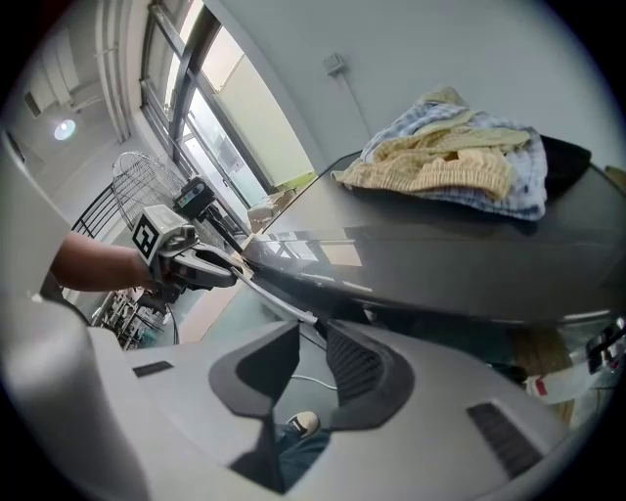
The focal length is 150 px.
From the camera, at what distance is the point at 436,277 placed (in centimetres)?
6.7

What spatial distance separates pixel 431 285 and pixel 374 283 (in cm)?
3.7

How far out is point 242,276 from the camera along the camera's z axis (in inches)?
8.42

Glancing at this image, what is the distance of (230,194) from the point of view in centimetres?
219.8

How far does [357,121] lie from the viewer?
0.545 meters

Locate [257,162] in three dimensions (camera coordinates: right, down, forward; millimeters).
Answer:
(-631, -991, 1510)

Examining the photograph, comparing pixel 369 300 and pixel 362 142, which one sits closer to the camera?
pixel 369 300

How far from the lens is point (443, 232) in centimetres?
8.3

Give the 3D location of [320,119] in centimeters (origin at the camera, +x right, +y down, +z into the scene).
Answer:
(4.1, -65.9, 61.4)

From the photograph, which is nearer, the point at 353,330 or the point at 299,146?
the point at 353,330

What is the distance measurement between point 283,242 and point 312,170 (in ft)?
4.197

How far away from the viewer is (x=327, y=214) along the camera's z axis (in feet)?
0.619

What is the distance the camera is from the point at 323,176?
375 mm

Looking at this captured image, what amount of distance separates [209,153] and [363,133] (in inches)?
89.05

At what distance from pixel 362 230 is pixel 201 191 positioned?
75.6 cm

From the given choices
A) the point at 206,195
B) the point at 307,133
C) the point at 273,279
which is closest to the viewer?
the point at 273,279

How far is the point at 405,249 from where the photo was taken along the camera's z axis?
0.093m
